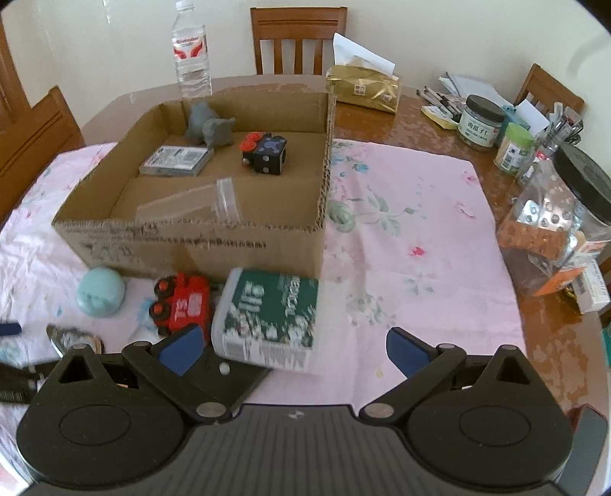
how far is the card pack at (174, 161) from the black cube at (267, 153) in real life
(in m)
0.125 m
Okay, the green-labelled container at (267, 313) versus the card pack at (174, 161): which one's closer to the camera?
the green-labelled container
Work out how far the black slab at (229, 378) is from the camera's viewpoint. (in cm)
19.0 cm
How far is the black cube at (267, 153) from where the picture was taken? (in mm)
284 mm
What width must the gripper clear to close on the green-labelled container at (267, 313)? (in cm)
6.3 cm
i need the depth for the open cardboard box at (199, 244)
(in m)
0.195 m
